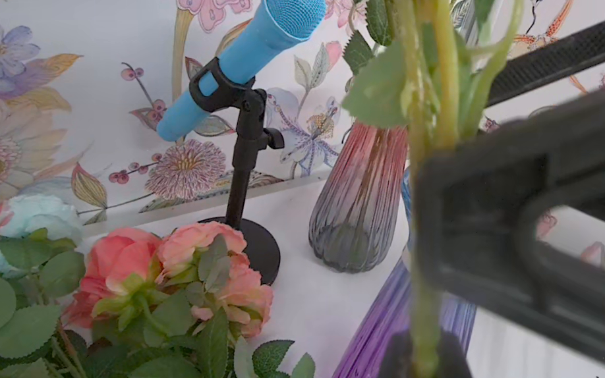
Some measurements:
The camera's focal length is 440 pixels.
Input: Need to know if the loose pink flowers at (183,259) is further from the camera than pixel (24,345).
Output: yes
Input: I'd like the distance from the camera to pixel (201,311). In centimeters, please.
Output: 42.7
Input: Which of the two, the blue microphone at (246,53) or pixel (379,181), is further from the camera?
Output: pixel (379,181)
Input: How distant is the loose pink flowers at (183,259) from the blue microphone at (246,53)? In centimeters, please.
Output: 17.3
